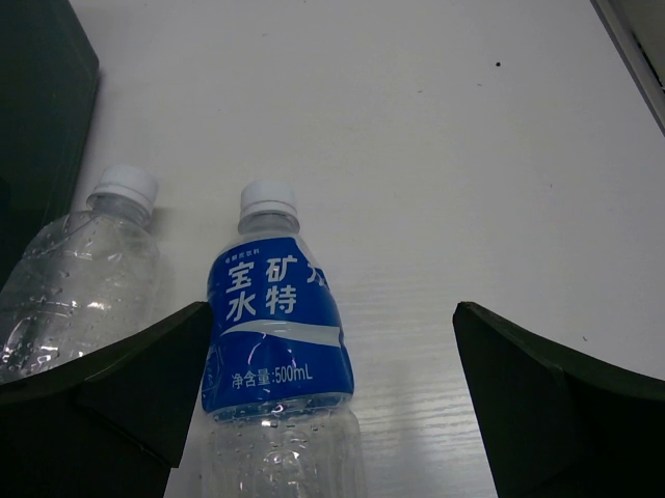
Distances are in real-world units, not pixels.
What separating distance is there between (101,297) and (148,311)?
25 mm

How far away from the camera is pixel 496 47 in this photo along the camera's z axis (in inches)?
12.86

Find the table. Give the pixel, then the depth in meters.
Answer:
[468,155], 0.278 meters

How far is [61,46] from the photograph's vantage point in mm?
242

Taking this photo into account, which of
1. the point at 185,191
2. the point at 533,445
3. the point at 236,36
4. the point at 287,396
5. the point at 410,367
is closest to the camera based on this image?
the point at 533,445

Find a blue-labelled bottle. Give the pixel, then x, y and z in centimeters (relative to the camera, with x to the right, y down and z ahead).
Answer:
(272, 332), at (-2.6, 3.1, 16.0)

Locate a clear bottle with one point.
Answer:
(83, 280)

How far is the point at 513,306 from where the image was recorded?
9.06 inches

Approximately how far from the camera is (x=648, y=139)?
0.29 m

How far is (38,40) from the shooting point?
217mm

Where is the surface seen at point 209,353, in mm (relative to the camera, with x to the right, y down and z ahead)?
(-53, 41, 167)

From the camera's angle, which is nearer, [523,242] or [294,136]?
[523,242]

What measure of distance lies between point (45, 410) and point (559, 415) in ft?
0.30

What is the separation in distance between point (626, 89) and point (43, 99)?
391 mm

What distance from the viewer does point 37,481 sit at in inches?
2.57

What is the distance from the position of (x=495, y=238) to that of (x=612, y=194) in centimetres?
9.0

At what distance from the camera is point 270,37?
326 millimetres

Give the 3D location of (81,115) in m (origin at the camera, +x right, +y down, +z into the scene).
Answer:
(-0.168, -0.090, 0.262)

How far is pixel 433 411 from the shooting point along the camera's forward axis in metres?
0.20

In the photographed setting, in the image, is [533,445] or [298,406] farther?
[298,406]
